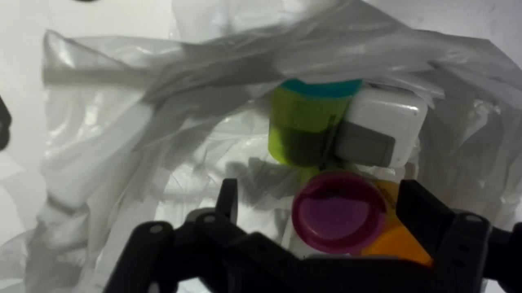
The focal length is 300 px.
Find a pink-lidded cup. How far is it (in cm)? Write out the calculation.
Position in the image: (337, 206)
Endpoints: (292, 212), (385, 212)
Apparent span = 385 - 292 = 93 px
Real span: about 5.0 cm
Distance = focal length * real span / apparent span = 300 * 5.0 / 93 = 16.1 cm
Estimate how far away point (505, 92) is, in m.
0.12
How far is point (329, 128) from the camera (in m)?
0.16
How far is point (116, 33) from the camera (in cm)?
18.3
